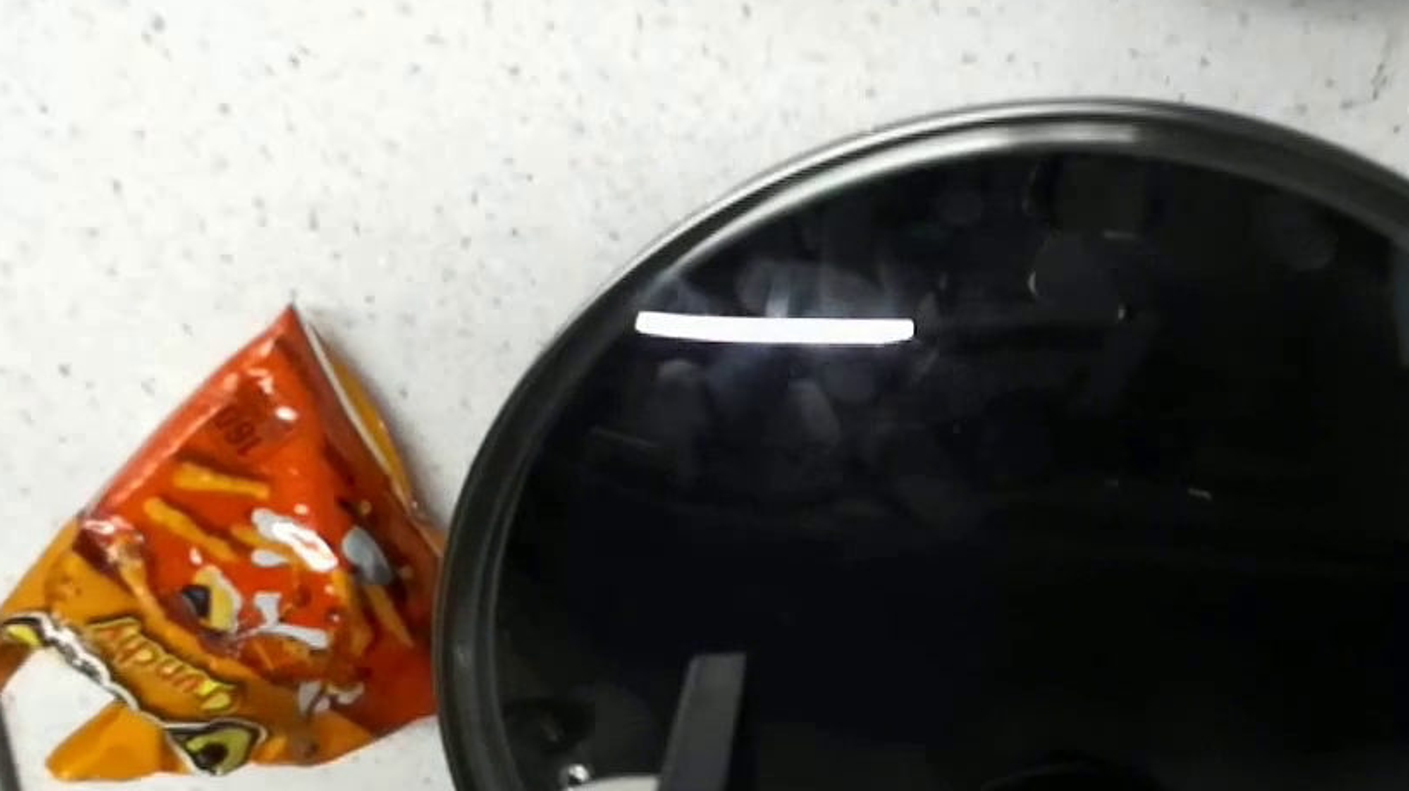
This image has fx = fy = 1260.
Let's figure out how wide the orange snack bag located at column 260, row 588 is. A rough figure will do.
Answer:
4 in.
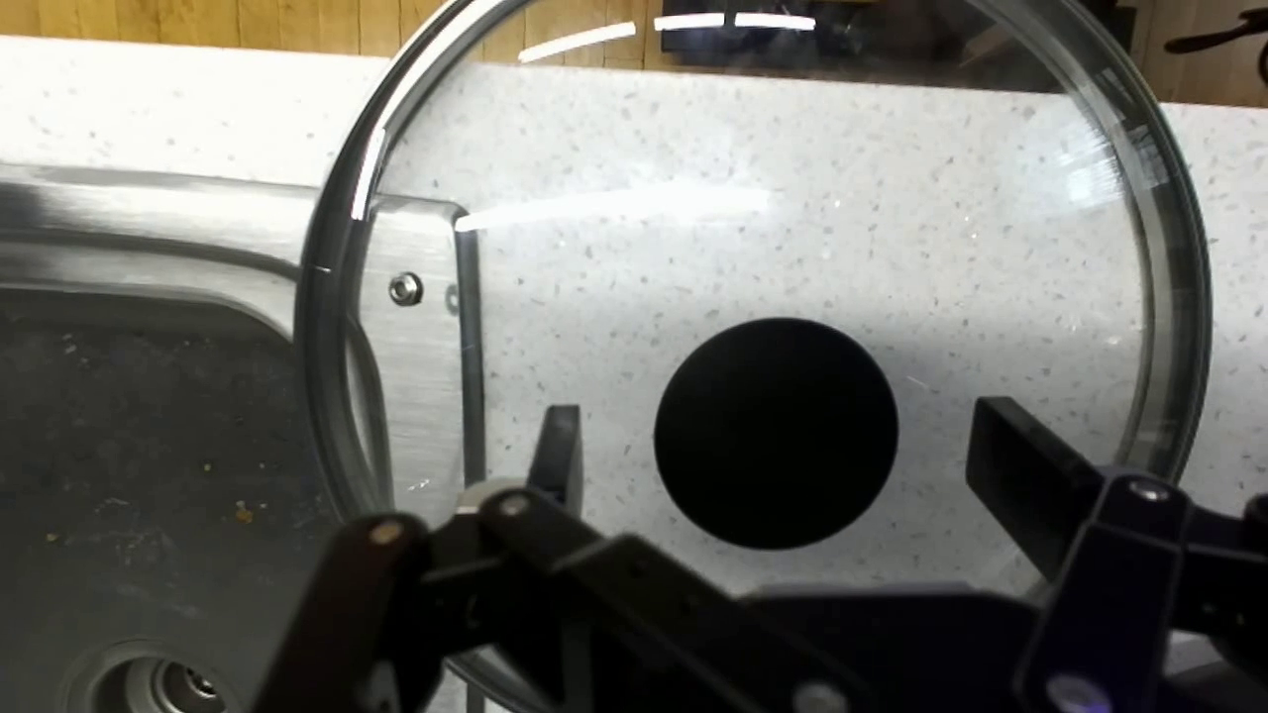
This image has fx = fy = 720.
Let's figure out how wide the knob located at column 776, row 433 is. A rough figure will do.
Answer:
2 in.
